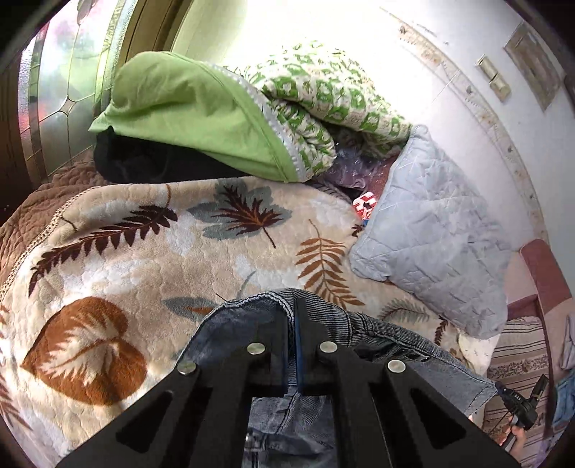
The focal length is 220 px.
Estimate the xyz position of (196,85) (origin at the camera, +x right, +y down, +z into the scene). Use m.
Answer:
(-0.121, -0.218, 0.219)

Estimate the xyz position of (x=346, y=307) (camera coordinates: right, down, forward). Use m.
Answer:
(0.099, 0.099, 0.349)

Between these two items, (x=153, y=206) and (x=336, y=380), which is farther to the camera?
(x=153, y=206)

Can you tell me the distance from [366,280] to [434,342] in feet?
0.889

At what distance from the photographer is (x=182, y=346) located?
7.82 inches

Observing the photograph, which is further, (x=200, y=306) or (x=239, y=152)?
(x=239, y=152)

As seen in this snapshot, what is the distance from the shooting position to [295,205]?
0.411m

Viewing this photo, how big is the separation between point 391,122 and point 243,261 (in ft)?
1.341

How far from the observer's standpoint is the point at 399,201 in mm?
401

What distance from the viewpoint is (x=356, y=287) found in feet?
1.280

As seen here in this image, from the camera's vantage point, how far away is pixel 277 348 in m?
0.082

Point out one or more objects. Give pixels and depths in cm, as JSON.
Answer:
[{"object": "leaf-patterned fleece blanket", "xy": [162, 252], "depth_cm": 24.2}]

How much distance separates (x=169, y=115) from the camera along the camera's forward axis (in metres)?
0.248

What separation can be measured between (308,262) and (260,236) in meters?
0.087

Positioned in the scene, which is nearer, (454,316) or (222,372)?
(222,372)

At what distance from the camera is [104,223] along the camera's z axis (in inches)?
8.06

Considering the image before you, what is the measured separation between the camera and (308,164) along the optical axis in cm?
36.9

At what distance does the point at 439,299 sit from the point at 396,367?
0.491 metres
